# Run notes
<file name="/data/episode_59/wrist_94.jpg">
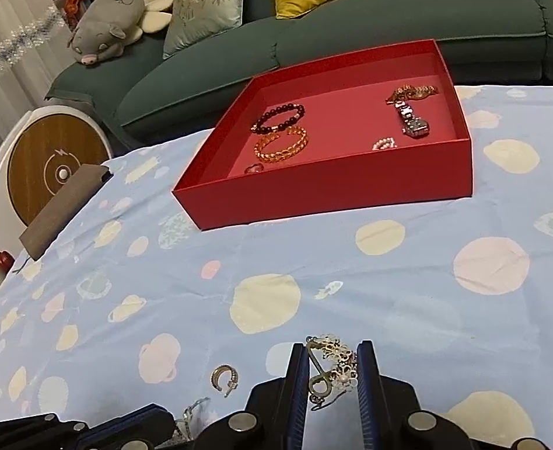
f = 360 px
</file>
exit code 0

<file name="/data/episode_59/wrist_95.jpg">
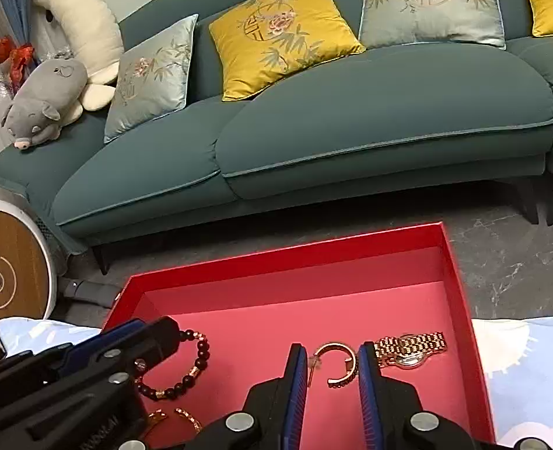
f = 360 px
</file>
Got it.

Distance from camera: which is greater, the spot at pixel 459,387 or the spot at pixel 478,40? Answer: The spot at pixel 478,40.
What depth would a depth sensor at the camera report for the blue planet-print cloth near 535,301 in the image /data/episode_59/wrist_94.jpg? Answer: 15.5 centimeters.
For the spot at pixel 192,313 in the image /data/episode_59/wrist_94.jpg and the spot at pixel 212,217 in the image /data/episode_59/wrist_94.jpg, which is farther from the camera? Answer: The spot at pixel 212,217 in the image /data/episode_59/wrist_94.jpg.
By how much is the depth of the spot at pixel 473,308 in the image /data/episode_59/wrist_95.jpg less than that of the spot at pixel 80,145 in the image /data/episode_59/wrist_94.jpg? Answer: 56.9 centimeters.
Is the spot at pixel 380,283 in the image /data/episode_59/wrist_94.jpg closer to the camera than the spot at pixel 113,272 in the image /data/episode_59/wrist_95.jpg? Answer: Yes.
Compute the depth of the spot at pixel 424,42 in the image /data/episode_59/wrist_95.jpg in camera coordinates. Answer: 82.7 centimeters.
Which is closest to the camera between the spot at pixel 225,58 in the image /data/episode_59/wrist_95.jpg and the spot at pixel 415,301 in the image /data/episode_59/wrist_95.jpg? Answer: The spot at pixel 415,301 in the image /data/episode_59/wrist_95.jpg.
